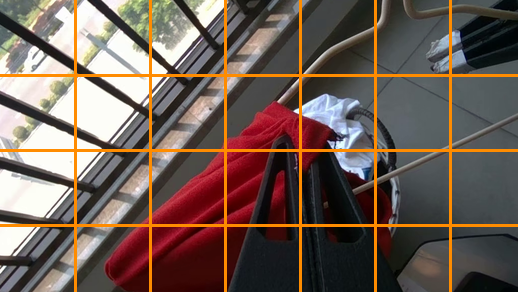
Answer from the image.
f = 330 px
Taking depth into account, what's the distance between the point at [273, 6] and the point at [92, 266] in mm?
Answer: Close to 925 millimeters.
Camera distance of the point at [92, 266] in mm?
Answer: That's 944 millimeters.
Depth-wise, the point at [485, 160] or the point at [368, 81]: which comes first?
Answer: The point at [485, 160] is nearer the lens.
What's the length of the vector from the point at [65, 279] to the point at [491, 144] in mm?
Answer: 1253 millimeters or so.
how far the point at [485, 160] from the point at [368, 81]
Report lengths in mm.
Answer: roughly 431 millimeters
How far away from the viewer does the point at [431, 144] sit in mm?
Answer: Close to 957 millimeters.
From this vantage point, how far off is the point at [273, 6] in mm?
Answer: Maybe 986 millimeters.
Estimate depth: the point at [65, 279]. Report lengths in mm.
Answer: Approximately 918 millimeters.
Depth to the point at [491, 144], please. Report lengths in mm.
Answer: Its depth is about 892 millimeters.
